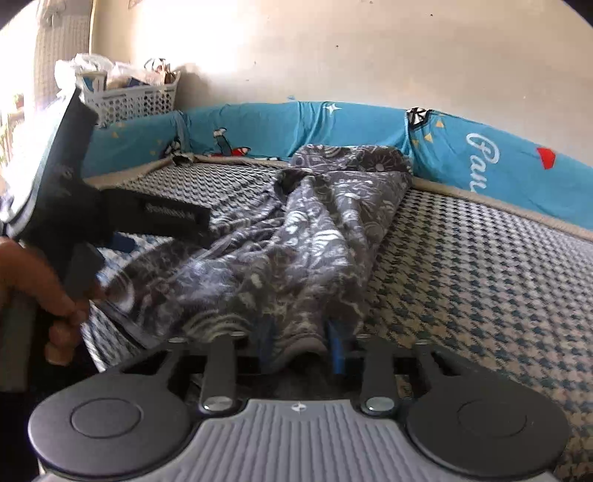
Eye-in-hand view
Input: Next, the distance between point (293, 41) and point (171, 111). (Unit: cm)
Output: 44.7 cm
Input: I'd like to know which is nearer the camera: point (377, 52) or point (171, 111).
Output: Point (377, 52)
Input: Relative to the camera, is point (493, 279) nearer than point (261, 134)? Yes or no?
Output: Yes
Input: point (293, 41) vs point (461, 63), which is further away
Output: Point (293, 41)
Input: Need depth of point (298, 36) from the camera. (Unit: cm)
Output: 60.1 cm
